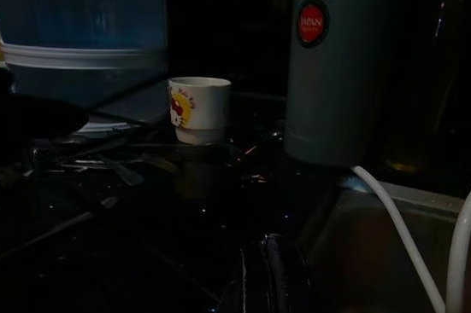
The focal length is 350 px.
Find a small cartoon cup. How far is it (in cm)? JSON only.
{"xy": [199, 100], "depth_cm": 46.3}
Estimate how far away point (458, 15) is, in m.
0.352
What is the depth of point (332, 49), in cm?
37.6
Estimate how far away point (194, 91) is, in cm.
45.7
